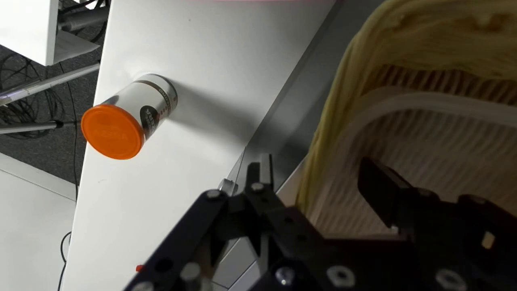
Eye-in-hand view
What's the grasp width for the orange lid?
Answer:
approximately 7.5 centimeters
